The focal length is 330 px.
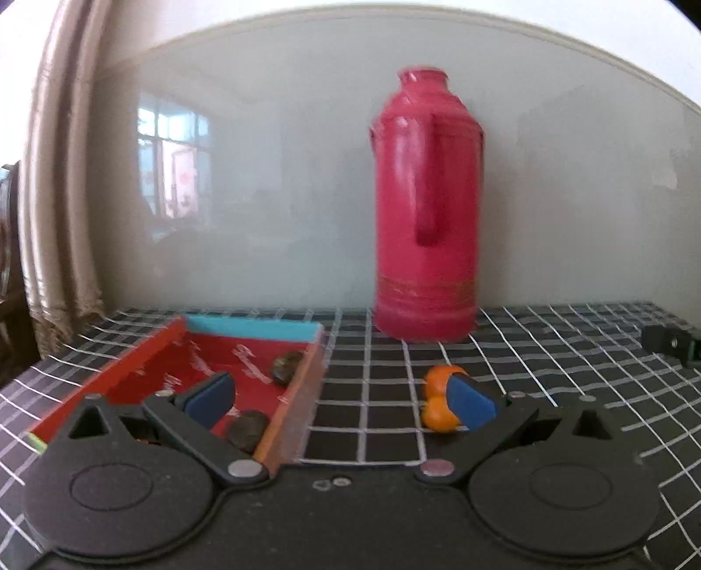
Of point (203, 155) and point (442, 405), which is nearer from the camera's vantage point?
point (442, 405)

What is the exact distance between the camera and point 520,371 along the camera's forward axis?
1.056ft

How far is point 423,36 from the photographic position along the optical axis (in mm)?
423

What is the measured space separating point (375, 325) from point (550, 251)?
35.4 centimetres

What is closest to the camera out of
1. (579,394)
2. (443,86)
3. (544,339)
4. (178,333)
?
(579,394)

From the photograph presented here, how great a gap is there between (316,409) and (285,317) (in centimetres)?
24.2

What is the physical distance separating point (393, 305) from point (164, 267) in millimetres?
446

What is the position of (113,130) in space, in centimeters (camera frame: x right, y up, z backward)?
(-49.1, 35.3, -50.0)

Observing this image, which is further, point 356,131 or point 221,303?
point 221,303

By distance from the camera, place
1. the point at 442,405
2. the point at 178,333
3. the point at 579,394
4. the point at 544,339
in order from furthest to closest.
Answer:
the point at 544,339
the point at 178,333
the point at 579,394
the point at 442,405

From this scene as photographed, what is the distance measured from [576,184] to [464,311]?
361 millimetres

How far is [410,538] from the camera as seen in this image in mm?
41

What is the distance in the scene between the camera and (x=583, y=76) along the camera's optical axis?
40.1 centimetres

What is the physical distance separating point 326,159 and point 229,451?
0.51 m

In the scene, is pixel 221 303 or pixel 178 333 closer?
pixel 178 333

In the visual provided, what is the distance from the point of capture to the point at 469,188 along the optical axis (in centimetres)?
36.7

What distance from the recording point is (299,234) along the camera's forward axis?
53.7 cm

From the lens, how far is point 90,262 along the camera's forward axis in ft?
1.68

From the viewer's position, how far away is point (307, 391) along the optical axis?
10.00 inches

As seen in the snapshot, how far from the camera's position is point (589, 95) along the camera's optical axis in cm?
41.3

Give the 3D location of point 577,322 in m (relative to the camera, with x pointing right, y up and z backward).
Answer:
(0.377, -0.042, -0.430)

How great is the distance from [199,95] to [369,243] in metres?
0.42

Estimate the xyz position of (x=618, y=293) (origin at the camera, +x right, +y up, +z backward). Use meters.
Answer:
(0.581, 0.008, -0.511)
